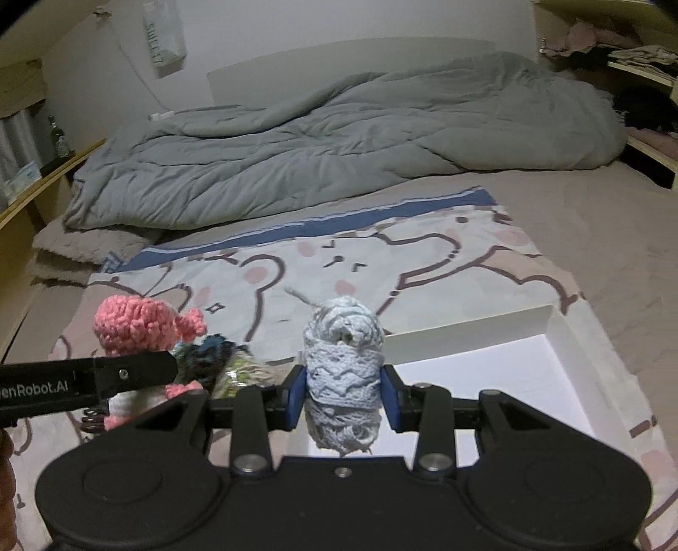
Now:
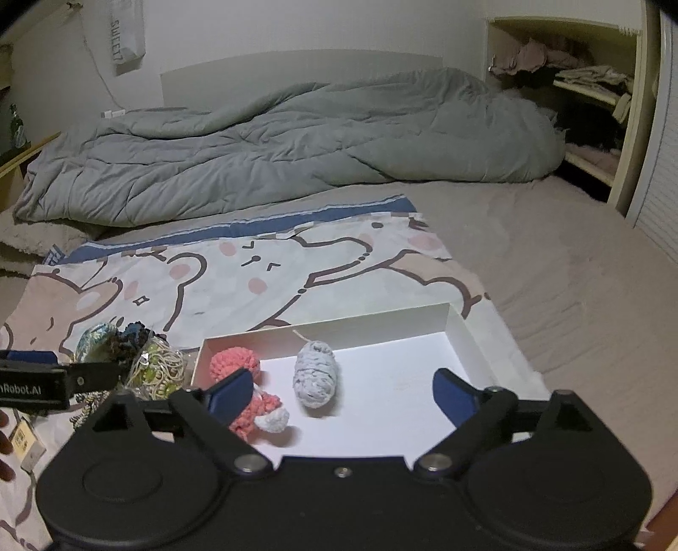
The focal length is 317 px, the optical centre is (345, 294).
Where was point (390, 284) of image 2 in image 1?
[485, 284]
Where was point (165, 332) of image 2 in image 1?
[247, 342]
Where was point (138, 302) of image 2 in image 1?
[212, 310]
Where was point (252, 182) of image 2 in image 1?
[321, 177]
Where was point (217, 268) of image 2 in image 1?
[297, 271]
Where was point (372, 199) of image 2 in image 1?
[449, 191]
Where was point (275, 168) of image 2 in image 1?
[344, 162]
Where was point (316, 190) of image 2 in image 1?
[389, 183]
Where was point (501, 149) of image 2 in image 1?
[568, 136]
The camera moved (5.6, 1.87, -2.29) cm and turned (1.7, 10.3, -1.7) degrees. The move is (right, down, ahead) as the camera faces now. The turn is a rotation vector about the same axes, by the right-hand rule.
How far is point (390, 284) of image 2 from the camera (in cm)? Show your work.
Match in image 1: (485, 284)
Lens distortion: too large to triangulate
Estimated depth ≈ 48.9 cm
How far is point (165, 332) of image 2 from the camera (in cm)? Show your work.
Match in image 1: (247, 342)
Lens distortion: too large to triangulate
Estimated depth ≈ 42.8 cm
